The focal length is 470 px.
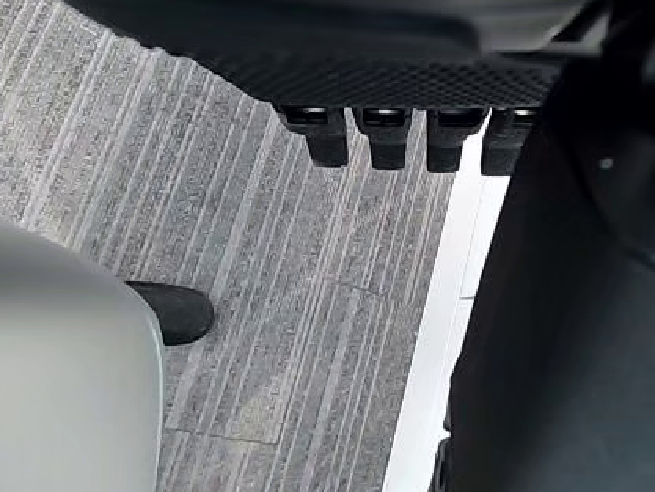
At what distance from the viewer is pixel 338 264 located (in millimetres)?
636

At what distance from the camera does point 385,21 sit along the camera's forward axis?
0.052m

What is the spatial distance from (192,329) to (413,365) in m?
0.284

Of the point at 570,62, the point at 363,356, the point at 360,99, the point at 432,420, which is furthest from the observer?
the point at 363,356

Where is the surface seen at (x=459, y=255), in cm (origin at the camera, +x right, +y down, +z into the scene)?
(17.5, 1.2, 60.3)

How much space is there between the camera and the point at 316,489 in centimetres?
59.1

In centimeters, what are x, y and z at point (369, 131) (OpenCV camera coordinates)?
(1.2, -3.2, 13.2)

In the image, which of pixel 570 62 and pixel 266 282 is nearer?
pixel 570 62

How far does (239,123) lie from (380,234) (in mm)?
233

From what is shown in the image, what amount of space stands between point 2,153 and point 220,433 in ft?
1.255

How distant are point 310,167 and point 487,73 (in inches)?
22.93

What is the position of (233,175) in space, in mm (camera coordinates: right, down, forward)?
(-114, -89, 619)

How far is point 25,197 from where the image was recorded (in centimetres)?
56.6

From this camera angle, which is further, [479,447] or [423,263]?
[423,263]

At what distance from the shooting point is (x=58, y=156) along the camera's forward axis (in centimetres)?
57.9

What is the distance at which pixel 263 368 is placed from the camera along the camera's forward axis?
0.595 m

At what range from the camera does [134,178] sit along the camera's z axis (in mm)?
593

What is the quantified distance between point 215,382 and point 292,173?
0.898ft

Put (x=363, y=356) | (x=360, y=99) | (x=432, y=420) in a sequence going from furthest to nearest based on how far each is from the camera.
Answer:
1. (x=363, y=356)
2. (x=432, y=420)
3. (x=360, y=99)

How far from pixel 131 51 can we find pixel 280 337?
1.263 feet

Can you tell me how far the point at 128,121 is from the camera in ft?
1.967

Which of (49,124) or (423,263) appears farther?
(423,263)

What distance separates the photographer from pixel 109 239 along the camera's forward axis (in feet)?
1.896
